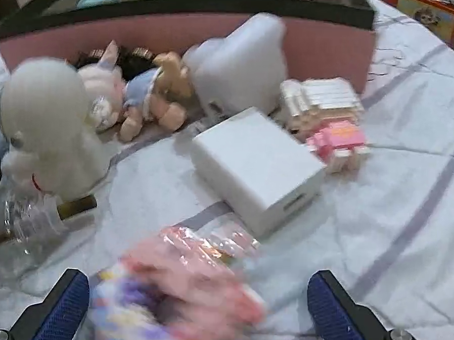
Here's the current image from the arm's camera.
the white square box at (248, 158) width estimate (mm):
52
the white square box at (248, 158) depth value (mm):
129
